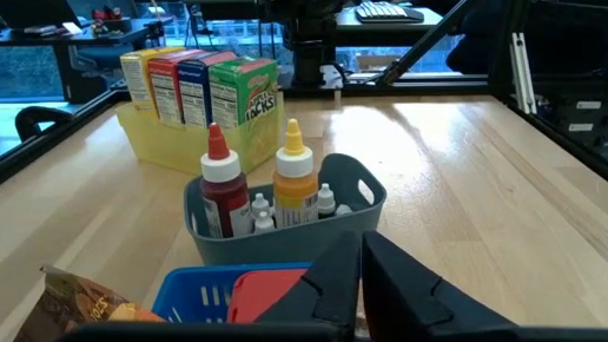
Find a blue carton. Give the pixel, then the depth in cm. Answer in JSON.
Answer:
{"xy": [192, 83], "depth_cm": 43.7}

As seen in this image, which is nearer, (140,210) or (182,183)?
(140,210)

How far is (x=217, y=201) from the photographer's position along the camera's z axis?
284 mm

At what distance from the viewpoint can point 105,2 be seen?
2845mm

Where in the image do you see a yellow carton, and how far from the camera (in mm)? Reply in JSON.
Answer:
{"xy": [139, 77], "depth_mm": 477}

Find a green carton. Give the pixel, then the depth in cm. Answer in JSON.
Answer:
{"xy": [250, 94], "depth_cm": 42.7}

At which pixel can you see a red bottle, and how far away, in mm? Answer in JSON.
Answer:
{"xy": [220, 189], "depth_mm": 281}

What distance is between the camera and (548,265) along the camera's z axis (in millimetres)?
304

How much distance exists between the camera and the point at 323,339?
0.034 meters

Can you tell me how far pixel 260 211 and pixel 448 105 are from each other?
48.3 centimetres

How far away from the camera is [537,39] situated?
765 millimetres

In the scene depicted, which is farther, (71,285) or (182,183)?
(182,183)

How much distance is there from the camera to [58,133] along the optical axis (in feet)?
1.884

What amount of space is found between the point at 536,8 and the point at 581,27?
0.095 metres

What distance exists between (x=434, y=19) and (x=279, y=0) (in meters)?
0.771

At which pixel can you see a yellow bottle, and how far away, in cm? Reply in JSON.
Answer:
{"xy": [292, 179], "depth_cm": 28.5}

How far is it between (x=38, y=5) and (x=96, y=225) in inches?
80.65

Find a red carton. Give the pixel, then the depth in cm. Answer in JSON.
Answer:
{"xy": [165, 83], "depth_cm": 45.8}

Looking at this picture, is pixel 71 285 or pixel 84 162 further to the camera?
pixel 84 162

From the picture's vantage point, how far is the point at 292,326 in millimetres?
36

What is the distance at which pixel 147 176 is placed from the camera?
46.9 centimetres

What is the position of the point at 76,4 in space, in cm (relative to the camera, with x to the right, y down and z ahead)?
(-164.1, -120.0, 283.3)

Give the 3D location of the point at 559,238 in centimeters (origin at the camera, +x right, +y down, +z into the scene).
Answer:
(23.3, 6.2, 33.4)
